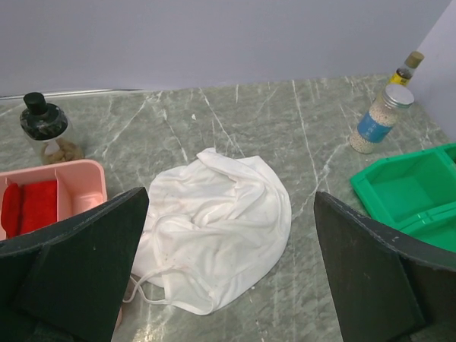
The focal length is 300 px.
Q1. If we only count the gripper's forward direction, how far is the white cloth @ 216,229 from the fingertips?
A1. 12.8 centimeters

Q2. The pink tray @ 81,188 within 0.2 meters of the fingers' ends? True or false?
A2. False

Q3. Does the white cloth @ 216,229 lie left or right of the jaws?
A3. Left

